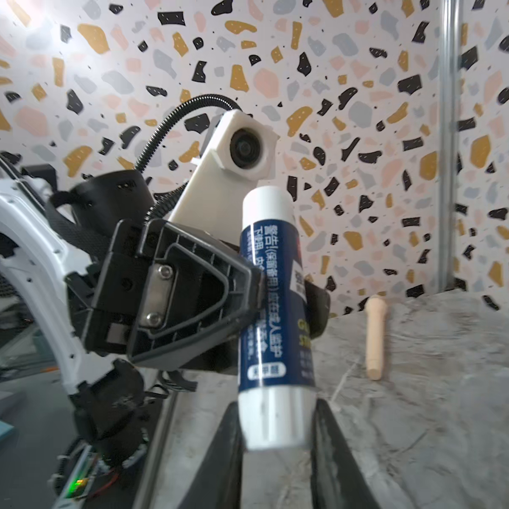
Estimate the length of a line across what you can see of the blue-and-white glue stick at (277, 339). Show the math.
Physical span ≈ 8.6 cm
Opposite edges: (277, 186), (277, 448)
Span in the image = 448 - 186 = 262 px
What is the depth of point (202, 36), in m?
0.62
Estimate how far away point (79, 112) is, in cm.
61.3
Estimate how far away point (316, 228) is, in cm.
74.4
